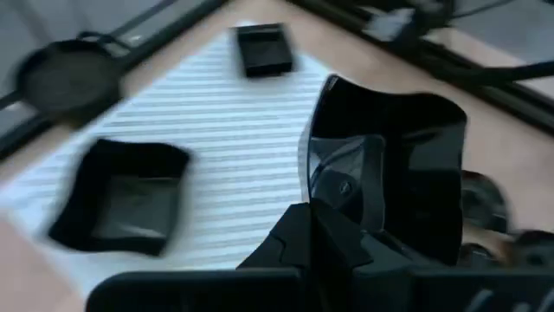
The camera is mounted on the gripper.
Grasp planning: width of the black mini plate seen at column 264, row 47? A rough figure will do.
Answer:
Around 6 cm across.
Could you estimate how far the black mini plate seen at column 264, row 47 is from the camera? A rough figure will do.
Answer:
31 cm or so.
